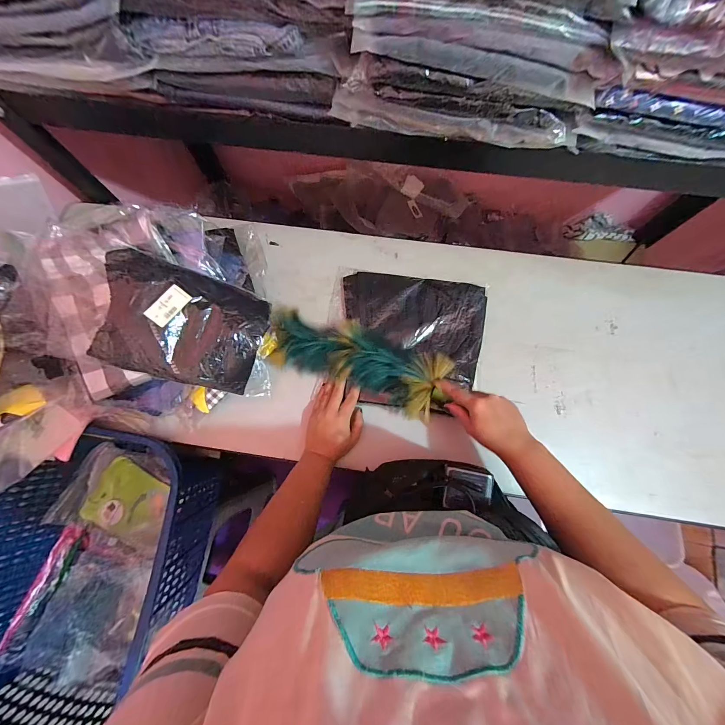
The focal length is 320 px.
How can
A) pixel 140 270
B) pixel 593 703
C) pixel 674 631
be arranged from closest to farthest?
pixel 593 703, pixel 674 631, pixel 140 270

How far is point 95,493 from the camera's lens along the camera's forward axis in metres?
0.76

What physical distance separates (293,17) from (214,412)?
53.3 centimetres

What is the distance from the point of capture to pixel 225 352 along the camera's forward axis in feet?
1.62

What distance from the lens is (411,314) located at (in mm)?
576

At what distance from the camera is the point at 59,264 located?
1.521ft

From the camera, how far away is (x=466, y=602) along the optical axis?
20.4 cm

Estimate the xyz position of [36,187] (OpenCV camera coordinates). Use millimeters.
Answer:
(-545, -292, 528)

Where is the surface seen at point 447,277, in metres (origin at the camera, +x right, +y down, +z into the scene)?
(0.174, -0.175, 0.651)

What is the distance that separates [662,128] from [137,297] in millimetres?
704

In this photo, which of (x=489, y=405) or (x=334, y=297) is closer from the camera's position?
(x=489, y=405)

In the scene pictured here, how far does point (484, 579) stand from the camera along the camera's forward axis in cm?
21.6

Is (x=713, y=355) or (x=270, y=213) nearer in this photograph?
(x=713, y=355)

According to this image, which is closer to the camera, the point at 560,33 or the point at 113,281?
the point at 560,33

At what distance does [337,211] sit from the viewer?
1.07 meters

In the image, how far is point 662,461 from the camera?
53.2cm

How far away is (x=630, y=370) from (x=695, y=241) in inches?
38.88

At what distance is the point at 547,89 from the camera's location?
13.95 inches

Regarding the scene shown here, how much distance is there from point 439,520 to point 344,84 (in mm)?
504

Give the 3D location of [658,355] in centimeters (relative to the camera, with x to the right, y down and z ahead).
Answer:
(52.9, -1.3, 56.4)

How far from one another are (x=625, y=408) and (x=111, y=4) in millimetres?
885

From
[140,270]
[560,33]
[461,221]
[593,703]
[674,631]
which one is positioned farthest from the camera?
[461,221]

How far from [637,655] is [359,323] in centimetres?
48.3
